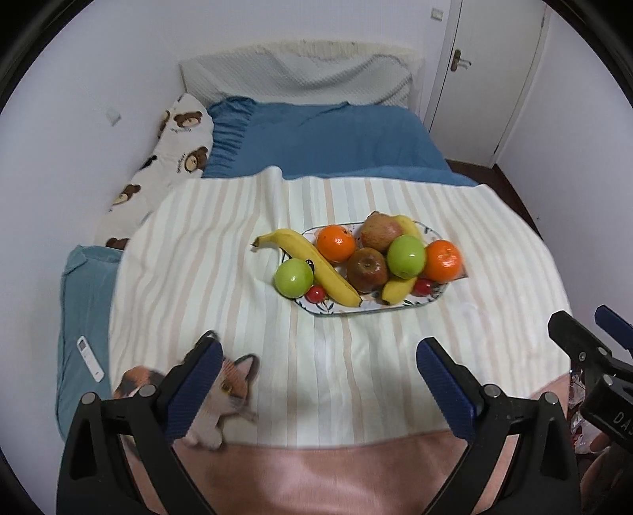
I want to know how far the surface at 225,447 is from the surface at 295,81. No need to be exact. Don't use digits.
sixty-six inches
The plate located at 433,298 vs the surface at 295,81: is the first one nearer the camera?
yes
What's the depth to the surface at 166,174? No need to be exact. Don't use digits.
thirty-four inches
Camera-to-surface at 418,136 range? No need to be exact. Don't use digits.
forty-three inches
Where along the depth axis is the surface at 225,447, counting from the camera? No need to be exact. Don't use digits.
nine inches
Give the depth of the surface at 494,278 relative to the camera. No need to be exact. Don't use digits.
thirteen inches
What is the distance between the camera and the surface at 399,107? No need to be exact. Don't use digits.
fifty inches
